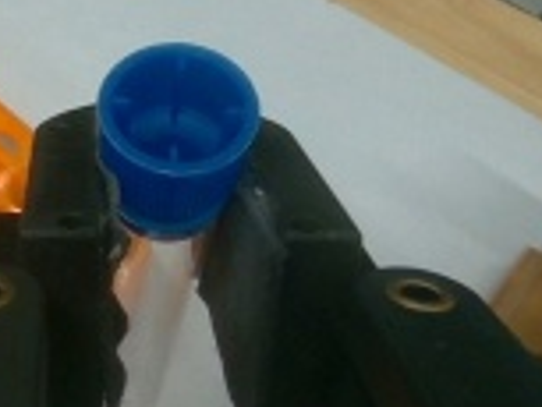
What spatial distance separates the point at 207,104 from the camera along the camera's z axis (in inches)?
2.97

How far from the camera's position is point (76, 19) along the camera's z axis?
0.373 metres

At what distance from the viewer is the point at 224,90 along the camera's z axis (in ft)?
0.244

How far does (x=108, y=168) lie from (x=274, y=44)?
1.063 feet

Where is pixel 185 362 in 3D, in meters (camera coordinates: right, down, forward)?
(-0.031, 0.057, 0.281)

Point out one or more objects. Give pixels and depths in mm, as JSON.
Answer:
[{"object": "blue-capped test tube", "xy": [178, 143], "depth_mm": 78}]

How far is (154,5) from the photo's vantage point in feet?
1.276

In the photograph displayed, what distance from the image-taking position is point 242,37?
0.387 meters

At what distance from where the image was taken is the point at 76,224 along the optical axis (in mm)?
66

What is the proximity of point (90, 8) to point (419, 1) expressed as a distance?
0.192 m

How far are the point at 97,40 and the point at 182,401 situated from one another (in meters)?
0.183

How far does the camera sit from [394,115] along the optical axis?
375mm

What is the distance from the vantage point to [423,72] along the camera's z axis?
0.396 m

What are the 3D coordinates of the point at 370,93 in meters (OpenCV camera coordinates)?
(0.044, -0.052, 0.380)
